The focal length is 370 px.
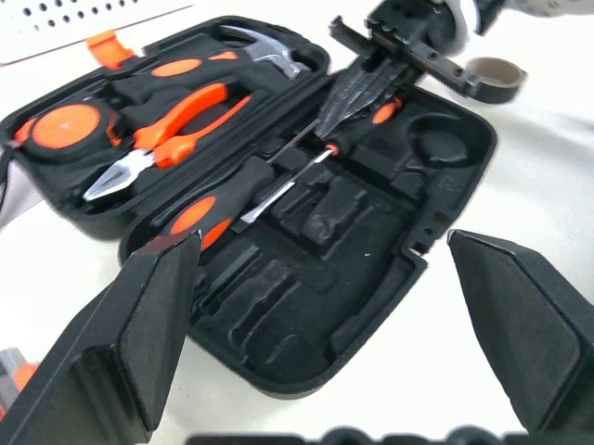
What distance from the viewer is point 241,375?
16.1 cm

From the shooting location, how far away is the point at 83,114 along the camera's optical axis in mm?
250

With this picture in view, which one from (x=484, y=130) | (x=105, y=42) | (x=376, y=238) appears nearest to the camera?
(x=376, y=238)

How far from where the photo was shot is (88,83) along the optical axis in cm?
27.5

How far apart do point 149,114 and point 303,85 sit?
0.117m

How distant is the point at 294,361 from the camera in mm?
173

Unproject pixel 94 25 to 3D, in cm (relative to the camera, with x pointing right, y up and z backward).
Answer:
(-21.1, 20.3, -37.3)

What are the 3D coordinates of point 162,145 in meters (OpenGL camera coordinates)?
(-0.090, 0.051, -0.241)

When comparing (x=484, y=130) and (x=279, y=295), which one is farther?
(x=484, y=130)

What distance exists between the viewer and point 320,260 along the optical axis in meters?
0.210

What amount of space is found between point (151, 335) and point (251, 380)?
103 mm

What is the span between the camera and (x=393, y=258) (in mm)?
203

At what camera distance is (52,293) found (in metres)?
0.208

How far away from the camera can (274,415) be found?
0.171 m

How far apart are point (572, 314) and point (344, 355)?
0.117 m

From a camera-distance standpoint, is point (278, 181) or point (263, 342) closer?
point (263, 342)

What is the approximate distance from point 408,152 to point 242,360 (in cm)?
17.5

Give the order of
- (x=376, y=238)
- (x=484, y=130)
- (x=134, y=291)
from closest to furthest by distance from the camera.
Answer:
(x=134, y=291)
(x=376, y=238)
(x=484, y=130)

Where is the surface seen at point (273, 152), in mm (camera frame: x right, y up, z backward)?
(-17, 48, -250)

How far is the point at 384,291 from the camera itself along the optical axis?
0.188 meters

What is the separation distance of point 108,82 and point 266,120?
5.17 inches

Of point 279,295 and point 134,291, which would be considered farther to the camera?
point 279,295

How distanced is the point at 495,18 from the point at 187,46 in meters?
0.242
